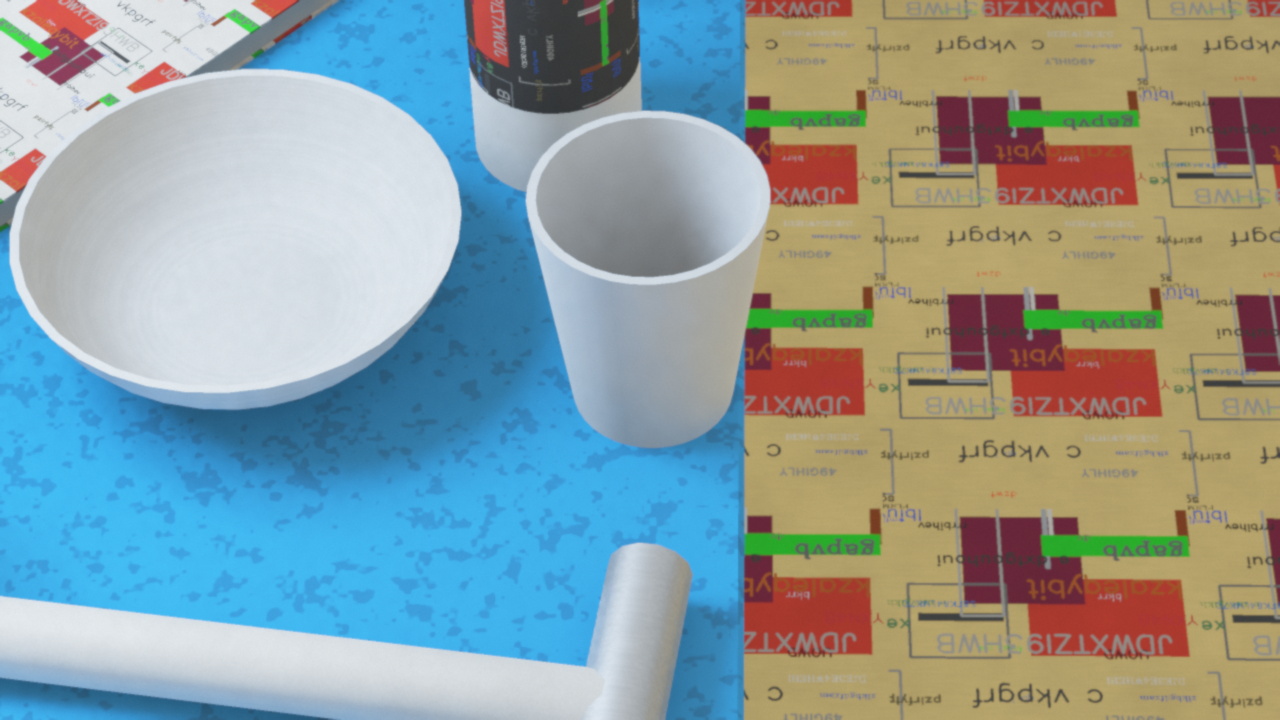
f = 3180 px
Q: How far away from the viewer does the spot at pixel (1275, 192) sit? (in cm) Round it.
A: Around 198 cm
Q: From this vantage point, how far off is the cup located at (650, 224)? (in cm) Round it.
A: Around 105 cm
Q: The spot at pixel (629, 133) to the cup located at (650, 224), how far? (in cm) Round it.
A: Around 4 cm
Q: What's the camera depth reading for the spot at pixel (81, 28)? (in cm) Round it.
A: Around 117 cm
